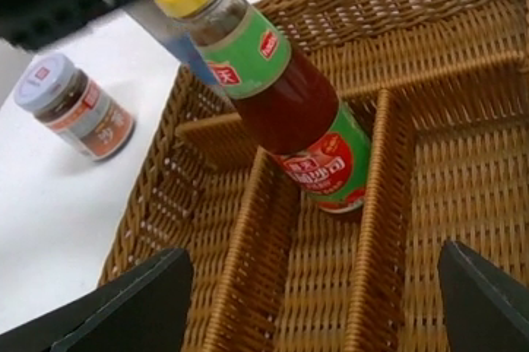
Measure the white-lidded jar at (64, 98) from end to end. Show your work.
Actual size: about 11.0 cm
Edges: (27, 69), (124, 144)
Size in the image = sqrt((124 - 27)^2 + (144 - 69)^2) = 123 px
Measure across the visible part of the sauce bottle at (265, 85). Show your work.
Actual size: about 4.5 cm
Edges: (237, 112), (302, 52)
Size in the image = sqrt((302 - 237)^2 + (112 - 52)^2) = 88 px
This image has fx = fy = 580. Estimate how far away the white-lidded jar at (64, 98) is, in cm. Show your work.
Depth = focal length * actual size / size in the image = 580 * 11.0 / 123 = 51.9 cm
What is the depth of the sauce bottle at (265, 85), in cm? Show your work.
Depth = focal length * actual size / size in the image = 580 * 4.5 / 88 = 29.7 cm
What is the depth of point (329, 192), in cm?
34.4
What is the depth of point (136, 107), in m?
0.599
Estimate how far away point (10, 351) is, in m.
0.081
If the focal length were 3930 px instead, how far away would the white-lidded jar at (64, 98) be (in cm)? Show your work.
Depth = focal length * actual size / size in the image = 3930 * 11.0 / 123 = 351.5 cm
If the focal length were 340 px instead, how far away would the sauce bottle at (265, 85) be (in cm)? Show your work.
Depth = focal length * actual size / size in the image = 340 * 4.5 / 88 = 17.4 cm
